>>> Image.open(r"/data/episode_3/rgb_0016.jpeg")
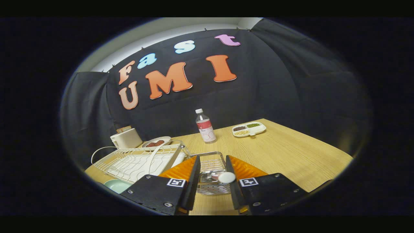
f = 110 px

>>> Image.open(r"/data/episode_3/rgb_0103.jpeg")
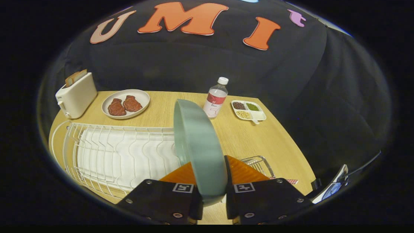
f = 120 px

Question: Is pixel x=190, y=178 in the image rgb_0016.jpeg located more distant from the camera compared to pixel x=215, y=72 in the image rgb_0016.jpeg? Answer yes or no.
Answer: No

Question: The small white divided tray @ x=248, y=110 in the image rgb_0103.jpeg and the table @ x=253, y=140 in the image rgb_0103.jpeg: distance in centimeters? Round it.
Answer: 18 cm

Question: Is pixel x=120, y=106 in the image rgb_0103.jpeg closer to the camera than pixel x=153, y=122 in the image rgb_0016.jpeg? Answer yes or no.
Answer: Yes

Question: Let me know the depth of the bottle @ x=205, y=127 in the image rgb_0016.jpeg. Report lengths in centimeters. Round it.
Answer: 44 cm

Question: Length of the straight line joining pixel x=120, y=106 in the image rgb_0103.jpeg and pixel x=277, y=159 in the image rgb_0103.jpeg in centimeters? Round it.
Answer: 63 cm

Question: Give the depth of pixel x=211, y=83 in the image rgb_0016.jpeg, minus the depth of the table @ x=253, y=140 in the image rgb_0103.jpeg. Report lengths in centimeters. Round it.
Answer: 25 cm

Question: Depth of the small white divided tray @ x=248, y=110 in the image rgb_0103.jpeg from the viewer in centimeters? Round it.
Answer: 54 cm

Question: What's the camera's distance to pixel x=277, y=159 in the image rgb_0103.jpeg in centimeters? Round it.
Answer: 37 cm

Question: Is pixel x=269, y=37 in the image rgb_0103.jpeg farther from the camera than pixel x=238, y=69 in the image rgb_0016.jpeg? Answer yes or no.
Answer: No

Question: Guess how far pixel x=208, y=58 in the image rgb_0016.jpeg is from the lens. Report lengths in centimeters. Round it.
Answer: 63 cm

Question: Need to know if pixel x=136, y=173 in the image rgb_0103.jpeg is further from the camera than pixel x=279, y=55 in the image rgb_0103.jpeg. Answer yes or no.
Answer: No

